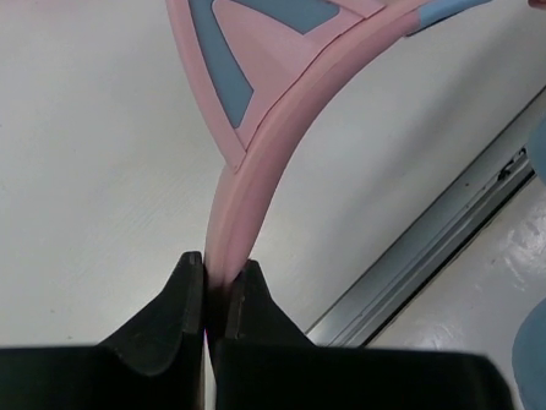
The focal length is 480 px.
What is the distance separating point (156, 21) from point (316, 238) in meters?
0.245

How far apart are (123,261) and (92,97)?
15.5cm

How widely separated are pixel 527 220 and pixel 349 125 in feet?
0.528

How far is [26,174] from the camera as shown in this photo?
0.437 m

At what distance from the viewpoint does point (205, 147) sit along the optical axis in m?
0.425

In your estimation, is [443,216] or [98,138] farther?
[98,138]

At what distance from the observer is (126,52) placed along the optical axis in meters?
0.438

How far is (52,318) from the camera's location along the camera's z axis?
0.425 metres

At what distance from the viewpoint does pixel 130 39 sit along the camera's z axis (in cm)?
43.8

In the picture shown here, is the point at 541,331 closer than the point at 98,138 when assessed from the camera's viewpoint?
Yes

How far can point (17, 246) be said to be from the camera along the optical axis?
1.419 ft

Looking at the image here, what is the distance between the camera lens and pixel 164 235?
422 millimetres

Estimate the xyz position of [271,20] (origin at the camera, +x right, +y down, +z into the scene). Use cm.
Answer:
(-0.1, -4.2, 11.1)

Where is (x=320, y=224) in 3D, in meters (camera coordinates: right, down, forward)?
(0.040, 0.017, 0.412)

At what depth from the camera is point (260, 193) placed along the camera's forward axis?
0.392 ft

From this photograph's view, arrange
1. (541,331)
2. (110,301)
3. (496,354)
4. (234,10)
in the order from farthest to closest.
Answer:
1. (110,301)
2. (496,354)
3. (541,331)
4. (234,10)

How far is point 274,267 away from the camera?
0.413 metres

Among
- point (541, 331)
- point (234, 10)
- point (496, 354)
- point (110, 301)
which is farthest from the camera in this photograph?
point (110, 301)

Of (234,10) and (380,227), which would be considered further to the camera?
(380,227)

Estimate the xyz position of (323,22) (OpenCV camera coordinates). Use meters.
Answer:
(0.012, -0.042, 0.112)

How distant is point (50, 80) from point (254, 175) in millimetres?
400

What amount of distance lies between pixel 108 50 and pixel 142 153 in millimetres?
104

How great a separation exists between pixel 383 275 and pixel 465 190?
9.8 cm
